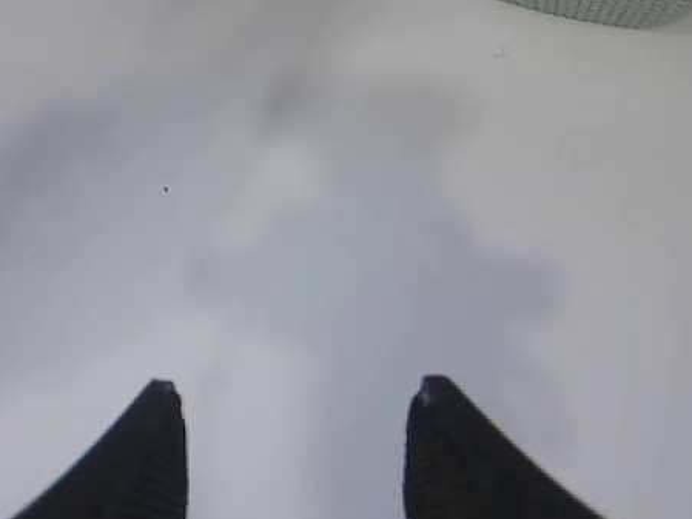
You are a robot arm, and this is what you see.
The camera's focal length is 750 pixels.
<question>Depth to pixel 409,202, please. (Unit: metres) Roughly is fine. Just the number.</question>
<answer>0.37</answer>
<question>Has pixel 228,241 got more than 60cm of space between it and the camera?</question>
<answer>no</answer>
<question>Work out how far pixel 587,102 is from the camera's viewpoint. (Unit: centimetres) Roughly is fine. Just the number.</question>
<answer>38</answer>
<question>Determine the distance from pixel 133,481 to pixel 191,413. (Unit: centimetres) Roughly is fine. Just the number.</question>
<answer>28</answer>
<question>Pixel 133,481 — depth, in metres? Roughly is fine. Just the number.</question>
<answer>0.09</answer>
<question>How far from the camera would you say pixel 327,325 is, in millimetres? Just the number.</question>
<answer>360</answer>
